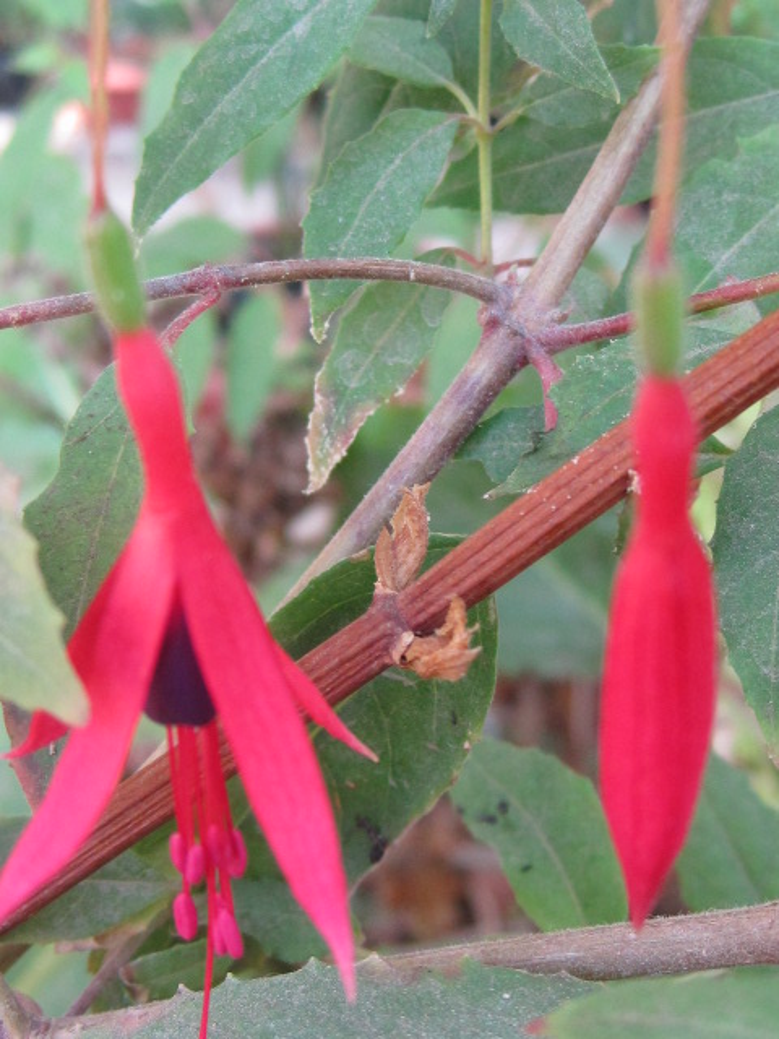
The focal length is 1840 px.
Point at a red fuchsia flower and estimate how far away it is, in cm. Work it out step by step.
Location: (659, 653)
Edges: (640, 926), (669, 380)
Size in the image = sqrt((669 - 640)^2 + (926 - 380)^2) = 547 px
Actual size: about 3.4 cm
Distance = focal length * actual size / size in the image = 1840 * 3.4 / 547 = 11.4 cm
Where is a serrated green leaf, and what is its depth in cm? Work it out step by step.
Location: (382, 723)
Edges: (314, 953), (437, 534)
Size in the image = sqrt((437 - 314)^2 + (953 - 534)^2) = 437 px
Actual size: about 4.0 cm
Distance = focal length * actual size / size in the image = 1840 * 4.0 / 437 = 16.8 cm
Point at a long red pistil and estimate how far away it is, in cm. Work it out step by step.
Location: (203, 838)
Edges: (193, 728), (206, 1010)
Size in the image = sqrt((206 - 193)^2 + (1010 - 728)^2) = 282 px
Actual size: about 2.1 cm
Distance = focal length * actual size / size in the image = 1840 * 2.1 / 282 = 13.7 cm
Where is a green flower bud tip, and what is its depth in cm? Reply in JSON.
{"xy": [116, 273], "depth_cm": 11.6}
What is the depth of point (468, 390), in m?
0.169
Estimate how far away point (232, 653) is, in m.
0.120
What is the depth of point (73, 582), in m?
0.150
